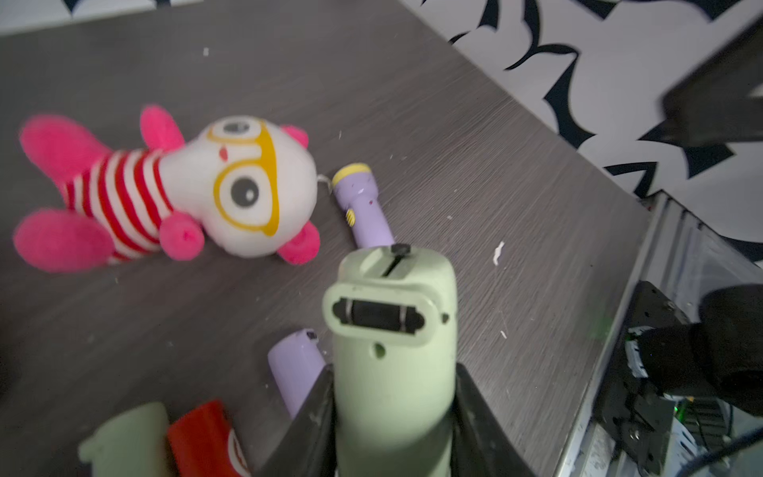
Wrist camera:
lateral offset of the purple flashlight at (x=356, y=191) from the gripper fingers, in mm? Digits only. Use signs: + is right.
-34

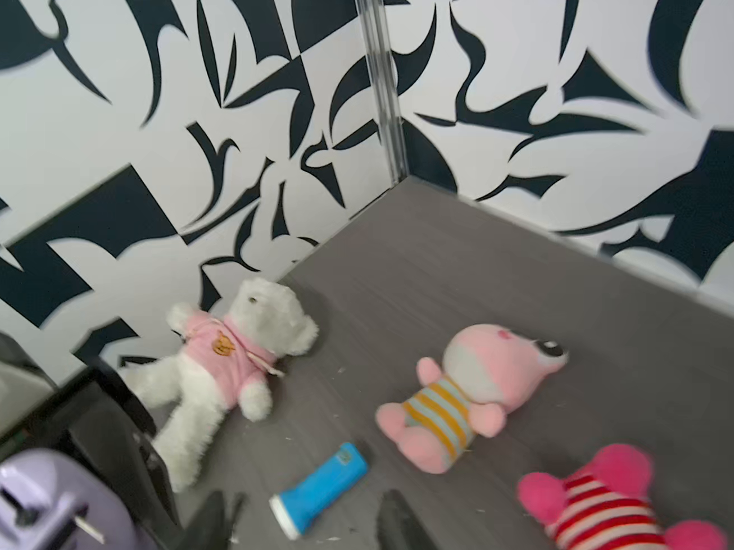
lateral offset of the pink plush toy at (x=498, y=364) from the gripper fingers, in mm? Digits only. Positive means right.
192

